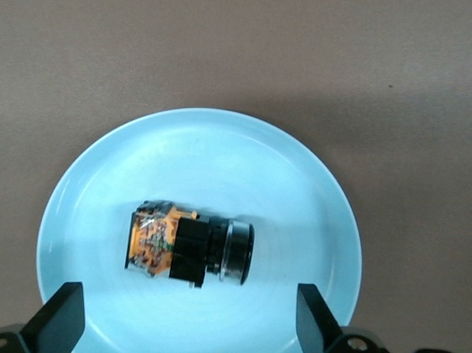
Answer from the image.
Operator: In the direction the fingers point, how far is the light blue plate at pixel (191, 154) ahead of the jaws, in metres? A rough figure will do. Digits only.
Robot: 0.05
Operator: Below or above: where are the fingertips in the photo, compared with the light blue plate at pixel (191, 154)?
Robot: below
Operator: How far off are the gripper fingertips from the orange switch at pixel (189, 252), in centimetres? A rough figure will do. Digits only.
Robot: 3
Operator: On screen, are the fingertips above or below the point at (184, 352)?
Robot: above
